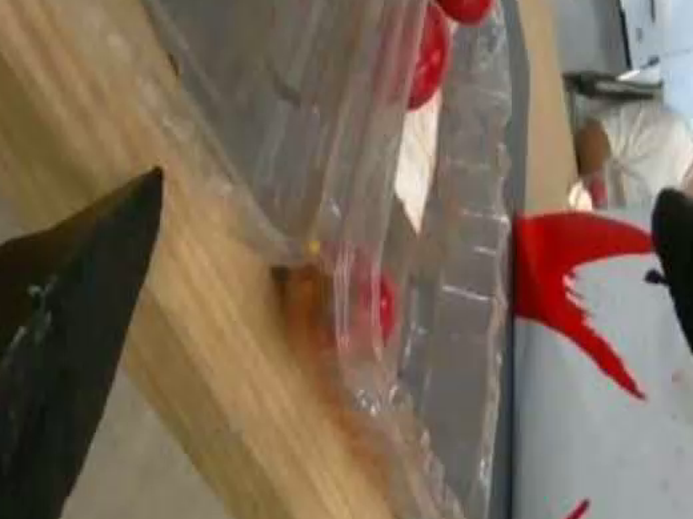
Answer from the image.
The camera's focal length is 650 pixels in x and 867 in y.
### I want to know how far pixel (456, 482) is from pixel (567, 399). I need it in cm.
16.2 centimetres

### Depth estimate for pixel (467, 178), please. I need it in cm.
Somewhere near 25.2 centimetres.

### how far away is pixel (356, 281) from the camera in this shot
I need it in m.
0.139 metres from the camera.

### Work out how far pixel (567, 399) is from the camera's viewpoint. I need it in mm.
I'd say 337 millimetres.

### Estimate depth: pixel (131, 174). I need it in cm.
About 12.0 centimetres.

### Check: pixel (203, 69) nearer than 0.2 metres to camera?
Yes.

